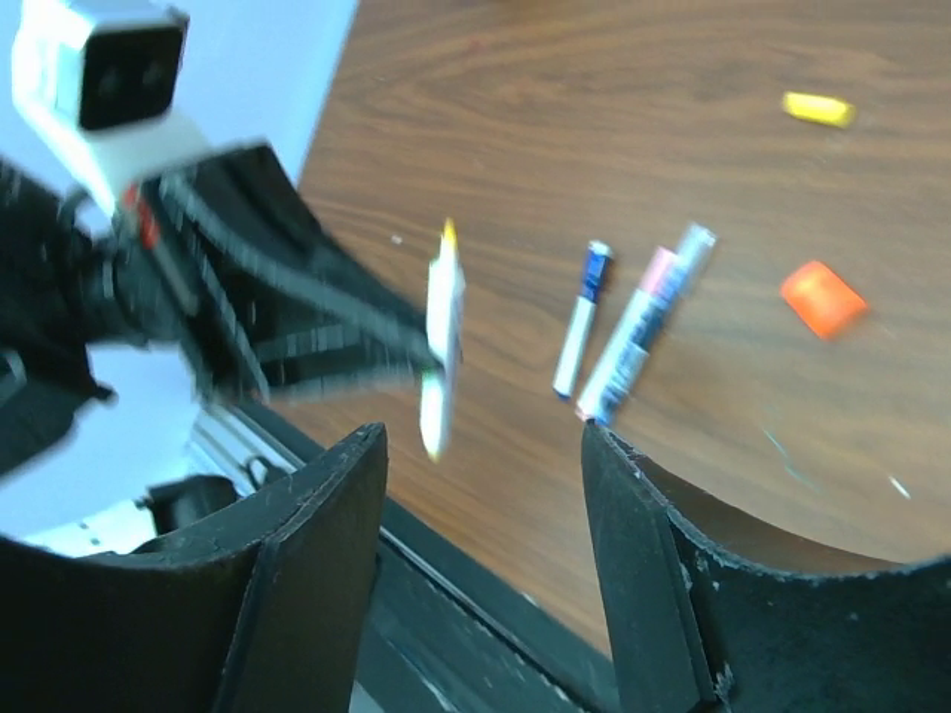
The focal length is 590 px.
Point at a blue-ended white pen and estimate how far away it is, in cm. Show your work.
Position in the image: (599, 253)
Endpoints: (561, 396), (602, 243)
Span in the image = sqrt((602 - 561)^2 + (396 - 243)^2) = 158 px
Physical span: about 10.9 cm
Depth = focal length * physical span / span in the image = 590 * 10.9 / 158 = 40.7 cm
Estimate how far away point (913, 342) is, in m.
0.29
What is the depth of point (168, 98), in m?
0.22
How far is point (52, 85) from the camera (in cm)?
19.3
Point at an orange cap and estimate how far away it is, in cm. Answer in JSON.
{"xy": [813, 290], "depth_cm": 30.8}
